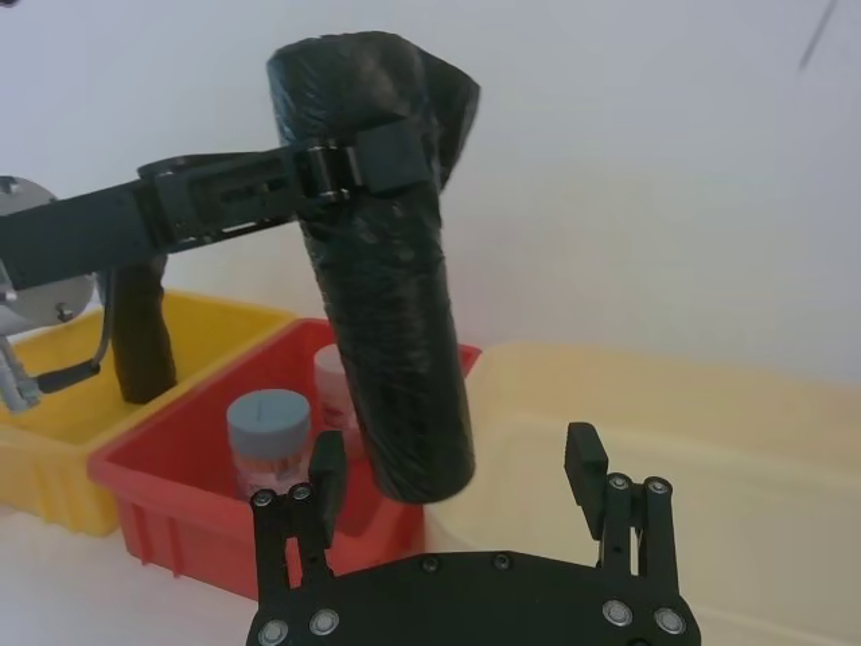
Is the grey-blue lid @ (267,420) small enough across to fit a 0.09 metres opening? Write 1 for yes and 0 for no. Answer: 1
